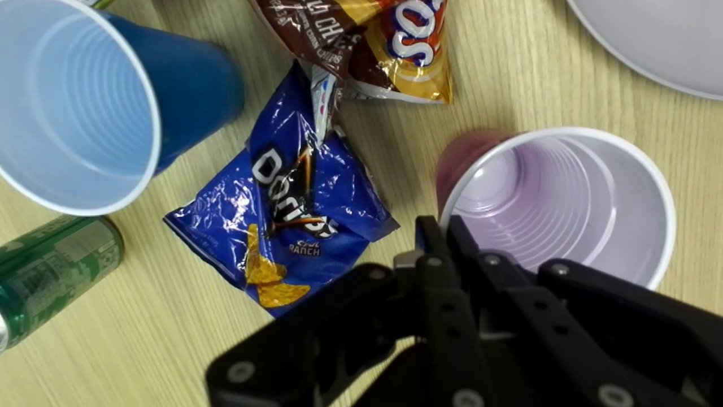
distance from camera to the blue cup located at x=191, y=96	19.0 cm
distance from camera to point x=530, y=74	25.3 cm
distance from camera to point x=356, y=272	12.1 cm
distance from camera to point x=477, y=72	25.7 cm
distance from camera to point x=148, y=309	35.0 cm
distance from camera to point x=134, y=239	32.7 cm
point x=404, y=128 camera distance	27.4 cm
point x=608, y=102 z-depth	25.3 cm
